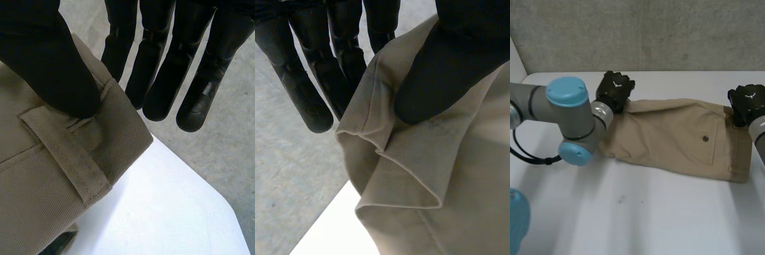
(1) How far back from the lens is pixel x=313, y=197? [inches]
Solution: 19.3 inches.
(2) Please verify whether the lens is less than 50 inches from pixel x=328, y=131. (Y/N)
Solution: Y.
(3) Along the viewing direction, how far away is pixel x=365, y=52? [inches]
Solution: 23.2 inches.
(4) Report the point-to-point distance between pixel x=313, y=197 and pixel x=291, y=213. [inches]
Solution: 2.3 inches.
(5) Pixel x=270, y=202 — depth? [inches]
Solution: 17.7 inches.
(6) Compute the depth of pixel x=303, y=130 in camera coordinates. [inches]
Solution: 19.5 inches.
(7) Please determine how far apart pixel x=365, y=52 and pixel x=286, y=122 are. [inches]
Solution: 11.4 inches.
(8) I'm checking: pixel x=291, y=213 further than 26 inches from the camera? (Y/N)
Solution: N.
